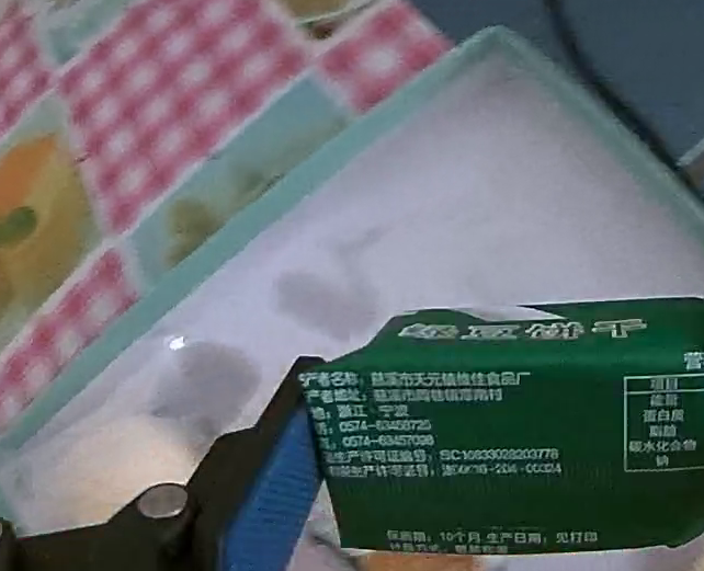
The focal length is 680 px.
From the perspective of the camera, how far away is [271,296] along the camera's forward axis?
0.254 meters

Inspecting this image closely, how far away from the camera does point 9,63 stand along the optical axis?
36.5 cm

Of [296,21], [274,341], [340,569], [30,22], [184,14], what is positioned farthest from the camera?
[30,22]

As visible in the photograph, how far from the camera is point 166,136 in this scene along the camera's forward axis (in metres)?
0.303

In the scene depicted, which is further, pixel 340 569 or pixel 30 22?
pixel 30 22

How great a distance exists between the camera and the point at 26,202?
0.332m

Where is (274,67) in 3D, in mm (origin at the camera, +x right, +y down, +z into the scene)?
(-37, -95, 289)

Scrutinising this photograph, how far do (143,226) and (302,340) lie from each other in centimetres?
10.1

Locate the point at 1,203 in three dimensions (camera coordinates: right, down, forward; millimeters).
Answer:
(-199, -37, 340)

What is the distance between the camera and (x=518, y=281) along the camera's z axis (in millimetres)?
218

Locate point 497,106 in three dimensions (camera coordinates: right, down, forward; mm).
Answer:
(52, -65, 236)

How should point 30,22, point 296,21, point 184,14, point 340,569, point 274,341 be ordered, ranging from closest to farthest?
point 340,569, point 274,341, point 296,21, point 184,14, point 30,22

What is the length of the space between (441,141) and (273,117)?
0.259 ft

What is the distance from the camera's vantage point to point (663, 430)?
0.088 metres

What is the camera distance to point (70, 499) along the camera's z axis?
8.44 inches

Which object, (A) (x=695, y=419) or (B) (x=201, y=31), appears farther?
(B) (x=201, y=31)

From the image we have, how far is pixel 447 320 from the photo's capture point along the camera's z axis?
109 mm

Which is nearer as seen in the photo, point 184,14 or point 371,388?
point 371,388

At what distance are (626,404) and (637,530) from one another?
0.025 meters

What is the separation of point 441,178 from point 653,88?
3.34 inches

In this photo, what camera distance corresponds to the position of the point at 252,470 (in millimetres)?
89

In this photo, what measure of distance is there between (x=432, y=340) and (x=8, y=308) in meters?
0.288

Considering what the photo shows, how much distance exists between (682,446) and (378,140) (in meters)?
0.173
